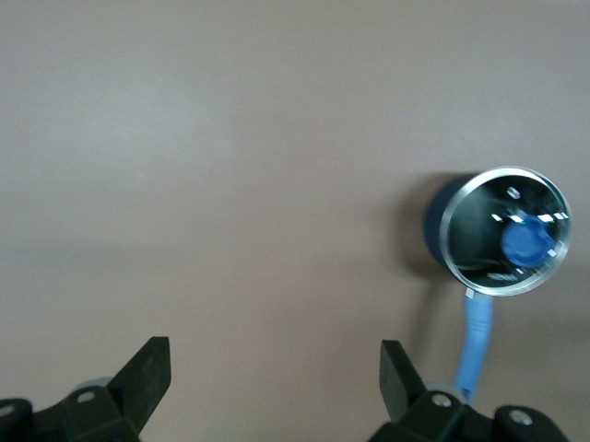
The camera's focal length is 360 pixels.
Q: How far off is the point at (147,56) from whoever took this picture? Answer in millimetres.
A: 507
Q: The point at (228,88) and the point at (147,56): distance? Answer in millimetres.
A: 122
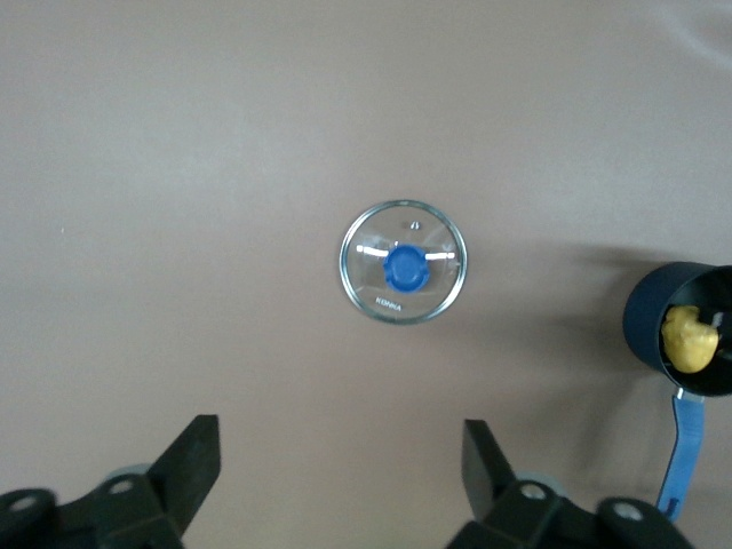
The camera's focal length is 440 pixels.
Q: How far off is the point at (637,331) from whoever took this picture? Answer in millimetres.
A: 588
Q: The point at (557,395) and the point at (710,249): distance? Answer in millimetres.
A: 295
